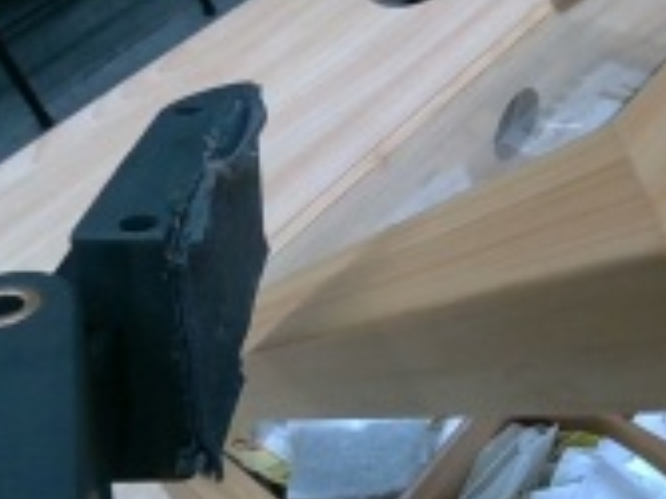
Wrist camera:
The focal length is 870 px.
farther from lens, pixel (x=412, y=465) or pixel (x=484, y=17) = pixel (x=484, y=17)
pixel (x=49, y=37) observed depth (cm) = 198
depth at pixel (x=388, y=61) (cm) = 47
